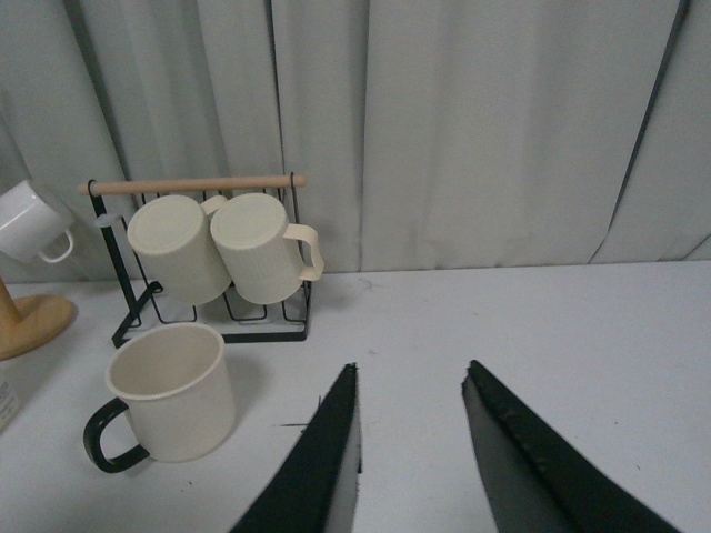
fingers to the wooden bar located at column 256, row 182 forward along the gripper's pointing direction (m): 0.390
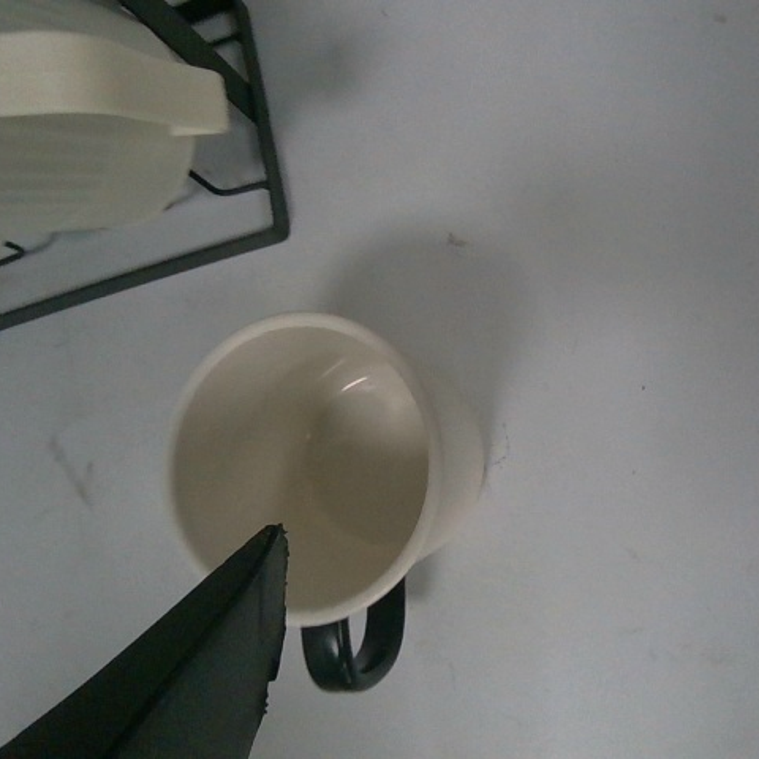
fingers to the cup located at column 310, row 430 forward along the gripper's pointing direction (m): 0.159
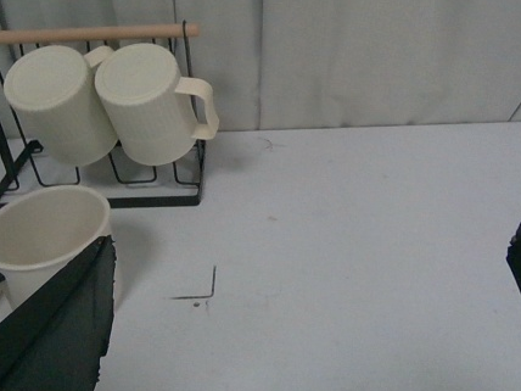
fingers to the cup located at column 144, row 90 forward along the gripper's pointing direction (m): 0.301
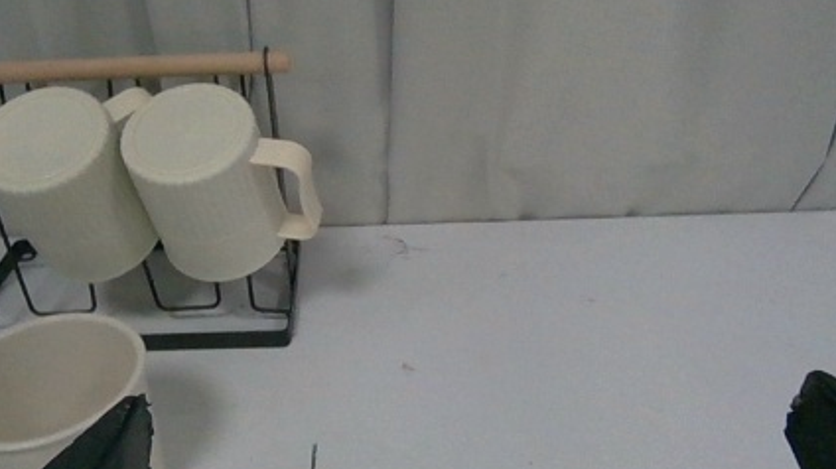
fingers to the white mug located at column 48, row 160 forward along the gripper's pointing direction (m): 0.301
